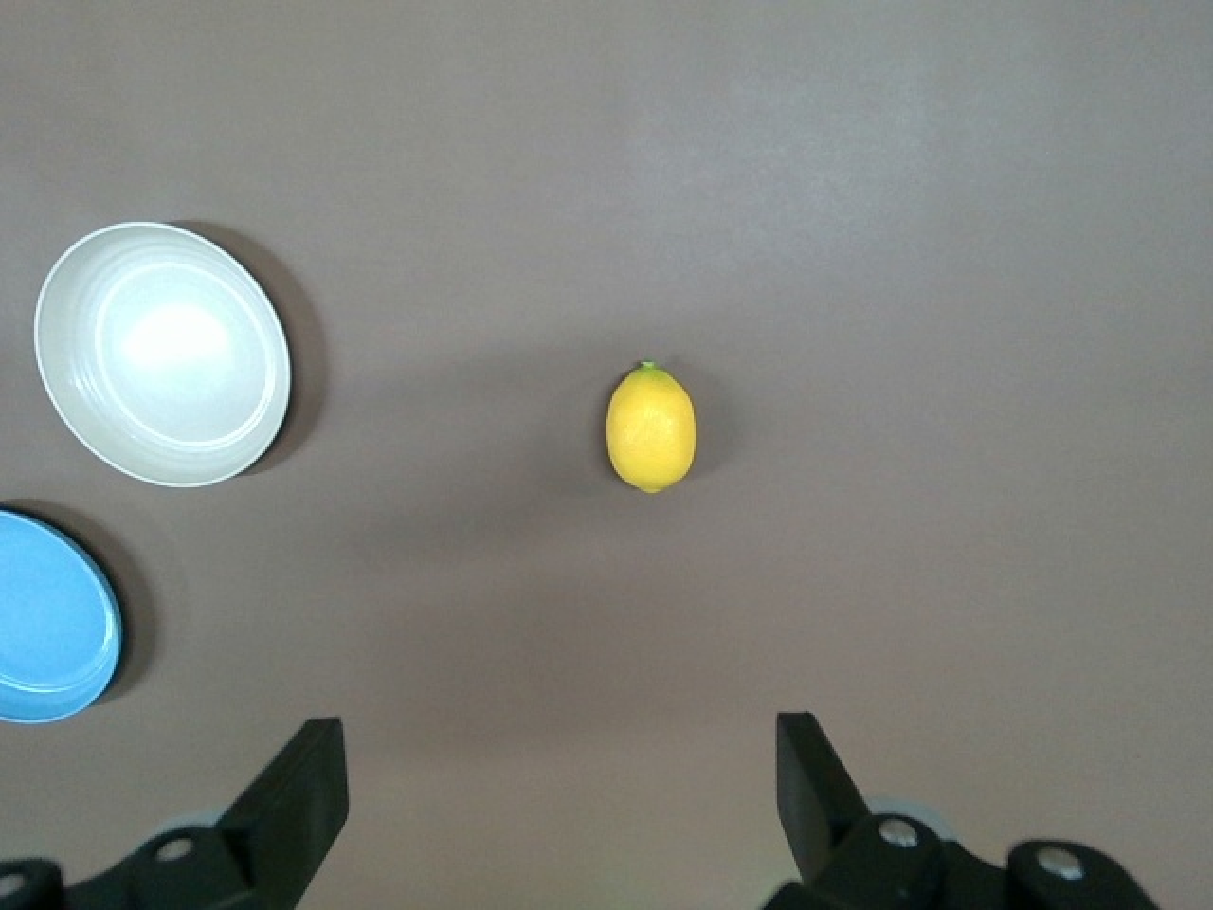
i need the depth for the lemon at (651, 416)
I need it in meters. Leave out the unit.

0.489

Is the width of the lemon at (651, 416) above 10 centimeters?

No.

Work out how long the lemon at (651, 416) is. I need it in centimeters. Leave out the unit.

8.9

